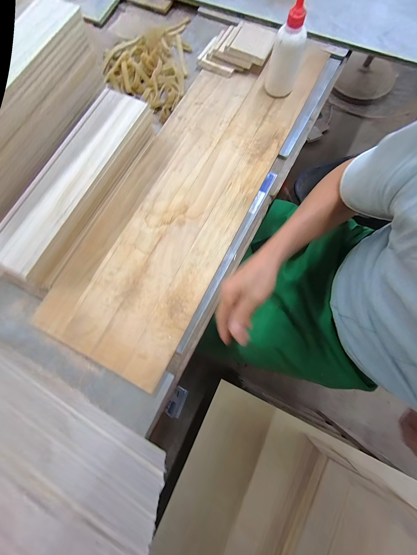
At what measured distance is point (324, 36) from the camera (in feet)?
1.596

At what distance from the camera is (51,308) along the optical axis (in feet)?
1.194

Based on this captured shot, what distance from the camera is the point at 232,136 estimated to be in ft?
1.435

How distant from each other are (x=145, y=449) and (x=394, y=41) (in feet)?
3.174

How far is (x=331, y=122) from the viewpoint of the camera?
1.281 metres

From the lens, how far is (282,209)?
49.6 centimetres

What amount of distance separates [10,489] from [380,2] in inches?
43.06

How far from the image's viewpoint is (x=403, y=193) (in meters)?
0.178

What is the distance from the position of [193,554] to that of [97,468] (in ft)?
2.003

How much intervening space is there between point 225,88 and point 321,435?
893mm

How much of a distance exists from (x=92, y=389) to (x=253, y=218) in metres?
0.420

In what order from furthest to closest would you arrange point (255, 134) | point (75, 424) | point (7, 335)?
point (255, 134) → point (7, 335) → point (75, 424)

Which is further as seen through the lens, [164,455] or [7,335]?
[7,335]

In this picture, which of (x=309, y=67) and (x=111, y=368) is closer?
(x=111, y=368)

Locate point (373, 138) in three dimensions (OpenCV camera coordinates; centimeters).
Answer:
(102.5, -86.8, 126.3)

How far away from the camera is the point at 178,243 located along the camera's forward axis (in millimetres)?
385

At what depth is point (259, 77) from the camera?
1.521ft

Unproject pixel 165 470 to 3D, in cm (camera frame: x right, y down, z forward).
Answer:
(-6.0, 26.6, 28.0)

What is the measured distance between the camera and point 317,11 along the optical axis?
49.4 centimetres

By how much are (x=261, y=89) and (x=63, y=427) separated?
2.352 feet

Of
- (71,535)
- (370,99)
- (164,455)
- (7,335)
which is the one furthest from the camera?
(370,99)

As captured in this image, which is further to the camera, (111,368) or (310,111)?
(310,111)

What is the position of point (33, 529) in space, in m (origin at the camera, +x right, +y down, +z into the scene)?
(-0.129, 0.186, 0.150)
